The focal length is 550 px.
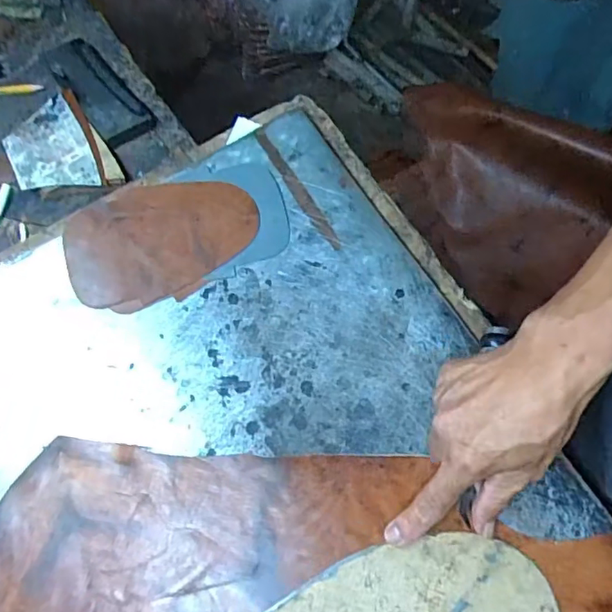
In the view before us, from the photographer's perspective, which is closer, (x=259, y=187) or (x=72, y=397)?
(x=72, y=397)

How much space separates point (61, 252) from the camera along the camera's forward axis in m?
0.474

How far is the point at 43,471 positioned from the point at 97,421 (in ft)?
0.165

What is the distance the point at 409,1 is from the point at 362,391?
1.602m

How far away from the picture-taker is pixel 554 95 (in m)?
1.350

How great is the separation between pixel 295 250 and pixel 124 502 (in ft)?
0.777

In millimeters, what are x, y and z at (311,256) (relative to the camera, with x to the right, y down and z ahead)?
(5, -42, 468)

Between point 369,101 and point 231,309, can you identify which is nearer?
point 231,309

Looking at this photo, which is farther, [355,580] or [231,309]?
[231,309]

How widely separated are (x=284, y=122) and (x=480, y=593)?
1.351ft

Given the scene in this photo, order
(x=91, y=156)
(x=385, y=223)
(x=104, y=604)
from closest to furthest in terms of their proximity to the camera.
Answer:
(x=104, y=604) → (x=385, y=223) → (x=91, y=156)

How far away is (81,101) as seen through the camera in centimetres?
55.7

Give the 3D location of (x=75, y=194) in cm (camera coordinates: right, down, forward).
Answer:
(-22.0, -10.7, 52.6)

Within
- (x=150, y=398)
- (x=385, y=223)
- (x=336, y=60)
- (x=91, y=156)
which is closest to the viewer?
(x=150, y=398)

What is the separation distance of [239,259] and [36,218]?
21.2 cm

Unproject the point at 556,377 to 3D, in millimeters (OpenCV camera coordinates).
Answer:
(149, 43, 328)

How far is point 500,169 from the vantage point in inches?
55.81

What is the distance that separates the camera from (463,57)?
1.685 m

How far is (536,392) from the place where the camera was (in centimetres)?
33.1

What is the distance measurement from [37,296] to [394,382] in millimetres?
307

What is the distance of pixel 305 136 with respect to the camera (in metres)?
0.500

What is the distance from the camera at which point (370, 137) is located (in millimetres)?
1628

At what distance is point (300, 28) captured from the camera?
147.8 cm
